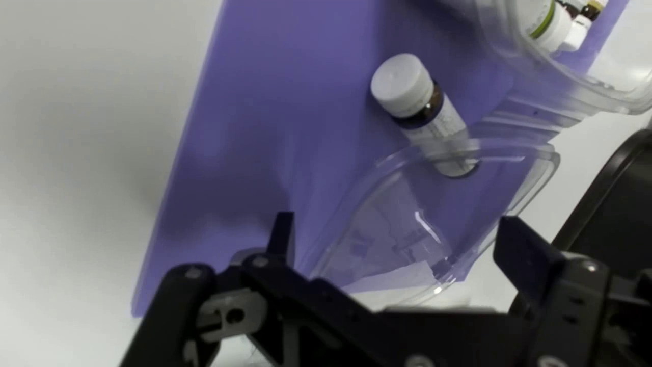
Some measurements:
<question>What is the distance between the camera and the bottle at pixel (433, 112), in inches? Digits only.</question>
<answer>6.2</answer>
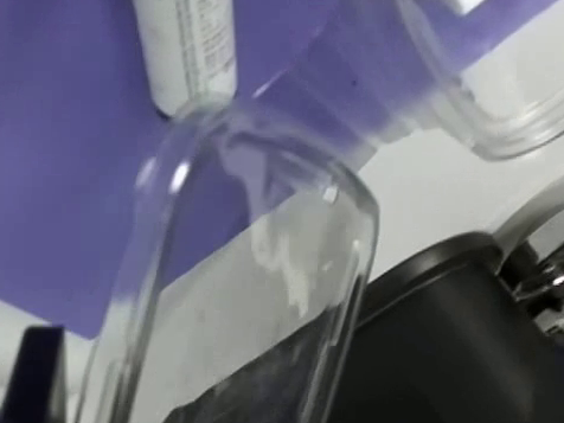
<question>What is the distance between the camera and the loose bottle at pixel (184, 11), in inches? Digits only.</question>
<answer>8.1</answer>
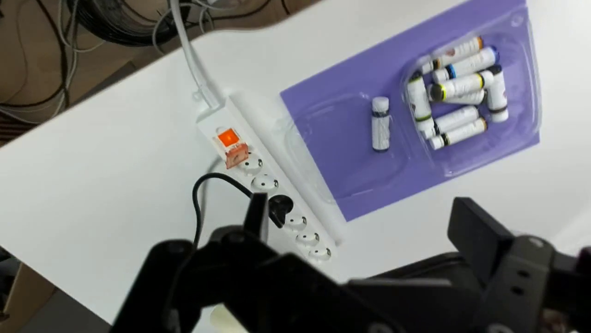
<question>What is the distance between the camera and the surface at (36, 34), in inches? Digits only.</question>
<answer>41.9</answer>
